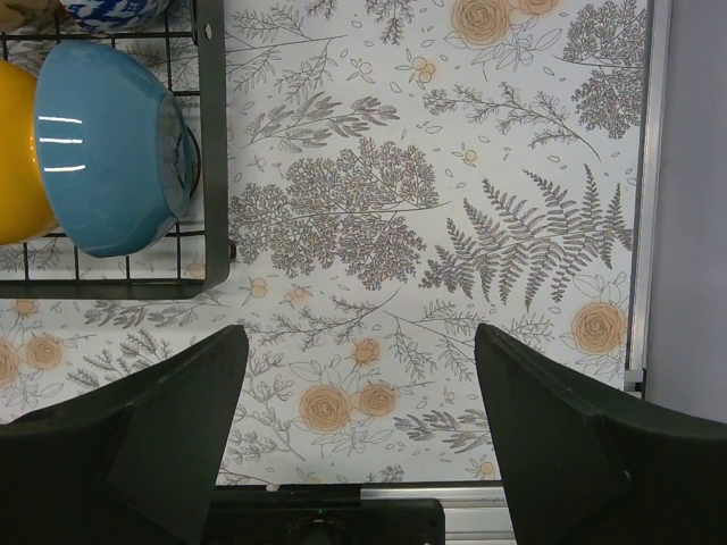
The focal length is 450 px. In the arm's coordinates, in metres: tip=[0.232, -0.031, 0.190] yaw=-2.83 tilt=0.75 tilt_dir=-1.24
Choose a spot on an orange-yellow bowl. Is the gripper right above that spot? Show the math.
Orange-yellow bowl: at (26, 215)
Going straight down, the gripper lands at: (366, 272)
Gap right in the image: about -0.184 m
Gap up in the image: about 0.041 m
Image right, in the arm's axes = (cos(yaw), sin(yaw)) = (cos(-2.83), sin(-2.83)) = (-0.952, -0.307)
Image up, in the arm's axes = (-sin(yaw), cos(yaw)) = (0.307, -0.952)
Move = gap right * image right + gap up * image up = -0.184 * (-0.952, -0.307) + 0.041 * (0.307, -0.952) = (0.188, 0.017) m
Target = tip + move = (0.232, -0.031) + (0.188, 0.017) = (0.420, -0.014) m
Distance to move = sqrt(0.188^2 + 0.017^2) = 0.189 m
Lined up (within 0.02 m)? 0.189 >= 0.02, so no
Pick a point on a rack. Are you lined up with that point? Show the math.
Rack: at (202, 27)
Going straight down, the gripper lands at: (366, 272)
Gap right in the image: about -0.090 m
Gap up in the image: about 0.145 m
Image right, in the arm's axes = (cos(yaw), sin(yaw)) = (cos(-2.83), sin(-2.83)) = (-0.952, -0.307)
Image up, in the arm's axes = (-sin(yaw), cos(yaw)) = (0.307, -0.952)
Move = gap right * image right + gap up * image up = -0.090 * (-0.952, -0.307) + 0.145 * (0.307, -0.952) = (0.130, -0.110) m
Target = tip + move = (0.232, -0.031) + (0.130, -0.110) = (0.362, -0.141) m
Distance to move = sqrt(0.130^2 + (-0.110)^2) = 0.170 m
Lined up (within 0.02 m)? 0.170 >= 0.02, so no
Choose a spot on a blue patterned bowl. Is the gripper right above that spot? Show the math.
Blue patterned bowl: at (99, 17)
Going straight down, the gripper lands at: (366, 272)
Gap right in the image: about -0.141 m
Gap up in the image: about 0.145 m
Image right, in the arm's axes = (cos(yaw), sin(yaw)) = (cos(-2.83), sin(-2.83)) = (-0.952, -0.307)
Image up, in the arm's axes = (-sin(yaw), cos(yaw)) = (0.307, -0.952)
Move = gap right * image right + gap up * image up = -0.141 * (-0.952, -0.307) + 0.145 * (0.307, -0.952) = (0.179, -0.095) m
Target = tip + move = (0.232, -0.031) + (0.179, -0.095) = (0.411, -0.126) m
Distance to move = sqrt(0.179^2 + (-0.095)^2) = 0.203 m
Lined up (within 0.02 m)? 0.203 >= 0.02, so no
